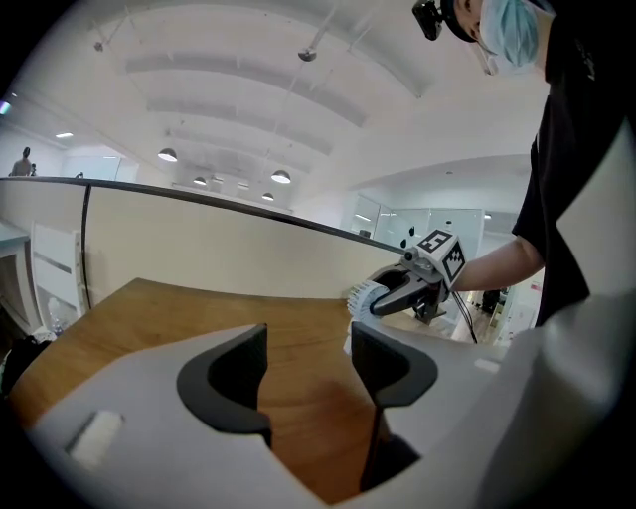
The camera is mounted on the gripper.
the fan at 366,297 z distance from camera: 0.210 m
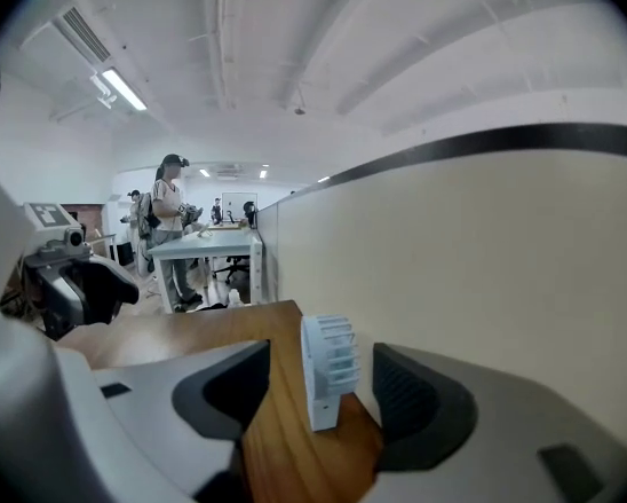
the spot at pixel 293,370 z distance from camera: 0.218 m
